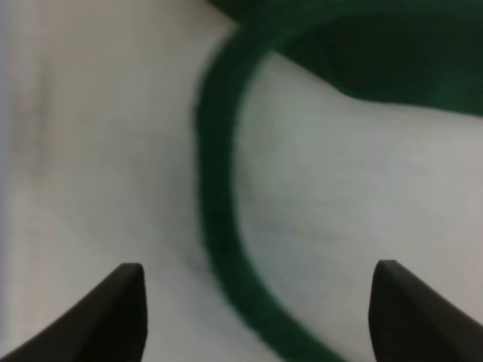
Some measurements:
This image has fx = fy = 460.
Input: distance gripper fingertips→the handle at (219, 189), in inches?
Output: The gap is 4.3 inches.
